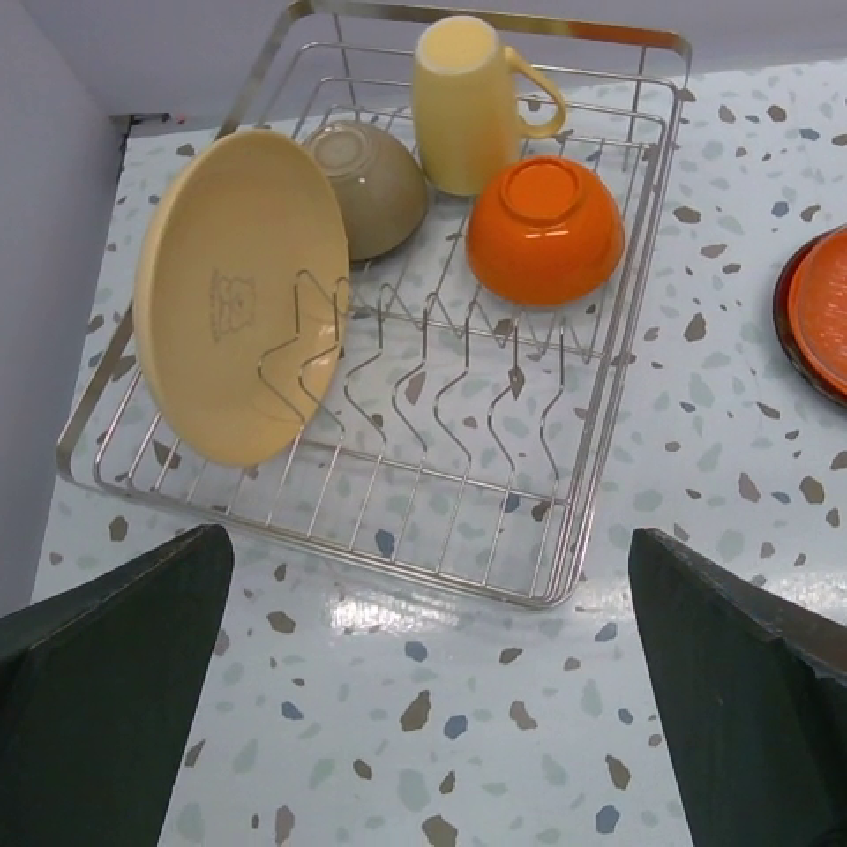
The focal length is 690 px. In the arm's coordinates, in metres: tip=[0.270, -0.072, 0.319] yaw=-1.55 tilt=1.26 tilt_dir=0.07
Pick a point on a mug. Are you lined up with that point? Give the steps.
Mug: at (468, 122)
Going straight down, the gripper lands at: (510, 667)
Offset right in the picture ≈ -0.015 m
Offset up in the picture ≈ 0.353 m
Picture right, in the arm's axes = (cos(yaw), sin(yaw)) = (cos(-1.55), sin(-1.55)) = (0.021, -1.000)
Picture up, in the arm's axes = (-sin(yaw), cos(yaw)) = (1.000, 0.021)
Move = offset right × picture right + offset up × picture up = -0.015 × (0.021, -1.000) + 0.353 × (1.000, 0.021) = (0.353, 0.022) m
New position = tip + move = (0.270, -0.072) + (0.353, 0.022) = (0.623, -0.050) m
Distance to move = √(0.353² + 0.022²) = 0.354 m
Lined up (within 0.02 m)? 0.354 ≥ 0.02, so no
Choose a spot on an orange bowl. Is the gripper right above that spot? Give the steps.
Orange bowl: at (547, 228)
Going straight down, the gripper lands at: (510, 667)
Offset right in the picture ≈ 0.037 m
Offset up in the picture ≈ 0.269 m
Picture right, in the arm's axes = (cos(yaw), sin(yaw)) = (cos(-1.55), sin(-1.55)) = (0.021, -1.000)
Picture up, in the arm's axes = (-sin(yaw), cos(yaw)) = (1.000, 0.021)
Move = offset right × picture right + offset up × picture up = 0.037 × (0.021, -1.000) + 0.269 × (1.000, 0.021) = (0.270, -0.031) m
New position = tip + move = (0.270, -0.072) + (0.270, -0.031) = (0.540, -0.103) m
Distance to move = √(0.270² + (-0.031)²) = 0.272 m
Lined up (within 0.02 m)? 0.272 ≥ 0.02, so no
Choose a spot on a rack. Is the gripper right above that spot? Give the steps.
Rack: at (445, 466)
Going straight down, the gripper lands at: (510, 667)
Offset right in the picture ≈ -0.042 m
Offset up in the picture ≈ 0.134 m
Picture right, in the arm's axes = (cos(yaw), sin(yaw)) = (cos(-1.55), sin(-1.55)) = (0.021, -1.000)
Picture up, in the arm's axes = (-sin(yaw), cos(yaw)) = (1.000, 0.021)
Move = offset right × picture right + offset up × picture up = -0.042 × (0.021, -1.000) + 0.134 × (1.000, 0.021) = (0.133, 0.045) m
New position = tip + move = (0.270, -0.072) + (0.133, 0.045) = (0.403, -0.027) m
Distance to move = √(0.133² + 0.045²) = 0.140 m
Lined up (within 0.02 m)? 0.140 ≥ 0.02, so no
